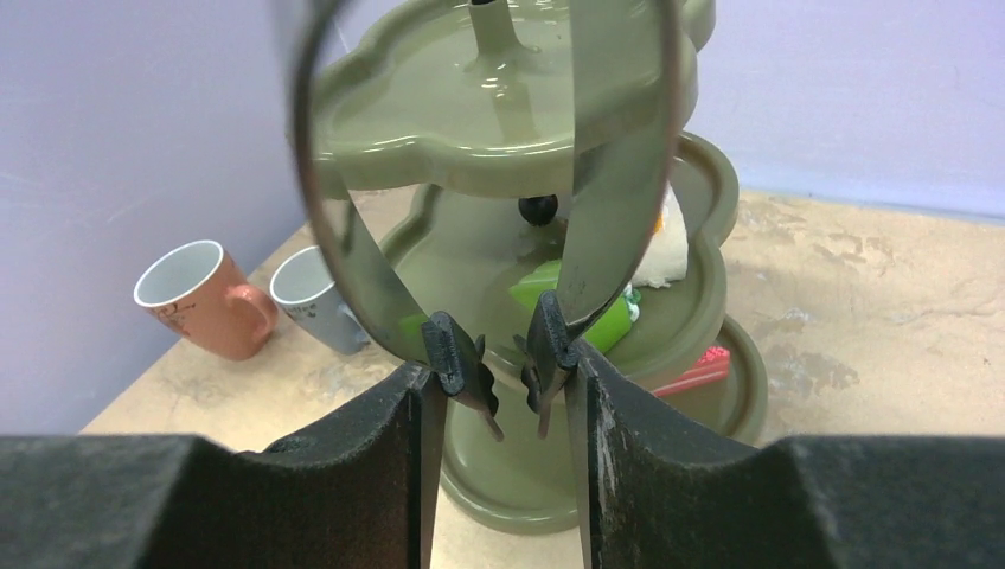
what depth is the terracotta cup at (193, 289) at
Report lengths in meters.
0.426 m.
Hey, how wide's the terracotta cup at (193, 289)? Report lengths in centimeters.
7.6 cm.
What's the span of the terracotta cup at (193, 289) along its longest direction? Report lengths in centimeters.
11.8 cm.
